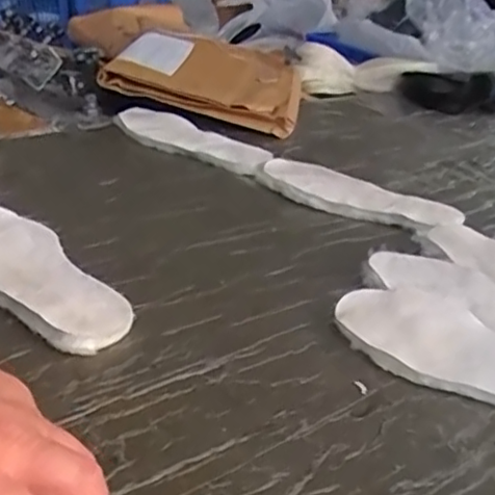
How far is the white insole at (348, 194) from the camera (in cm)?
79.6
